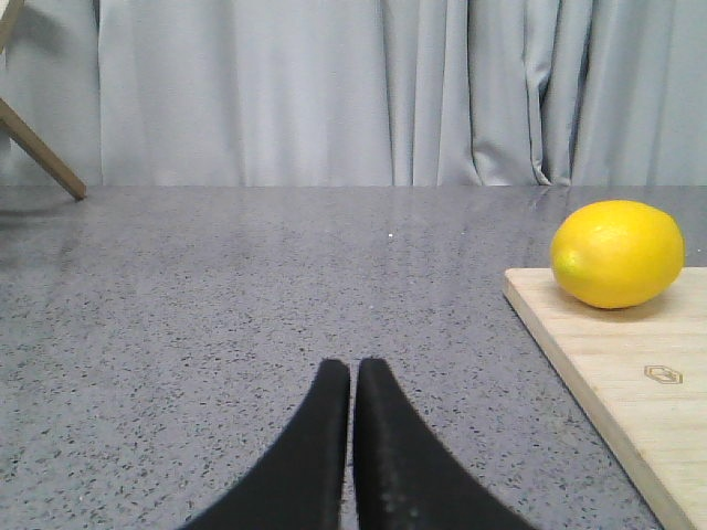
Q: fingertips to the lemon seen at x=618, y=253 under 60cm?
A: Yes.
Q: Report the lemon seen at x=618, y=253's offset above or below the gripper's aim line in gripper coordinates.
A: Down by 3.9cm.
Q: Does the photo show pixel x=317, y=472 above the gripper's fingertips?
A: No.
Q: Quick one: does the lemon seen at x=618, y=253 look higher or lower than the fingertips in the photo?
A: Higher.
